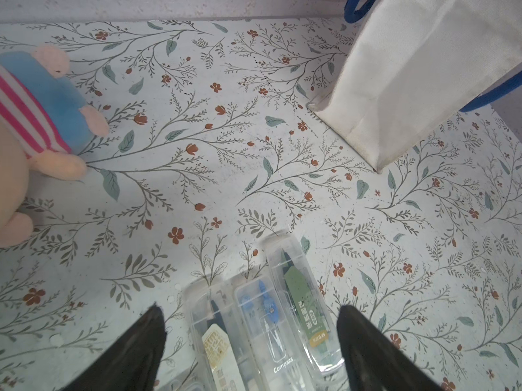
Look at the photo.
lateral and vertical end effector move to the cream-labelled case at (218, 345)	Left 36 millimetres, down 115 millimetres.
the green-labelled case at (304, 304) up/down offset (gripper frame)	Down 111 millimetres.
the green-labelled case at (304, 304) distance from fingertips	151 millimetres.
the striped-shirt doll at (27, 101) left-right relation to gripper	Left.
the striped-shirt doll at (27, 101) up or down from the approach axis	Up.
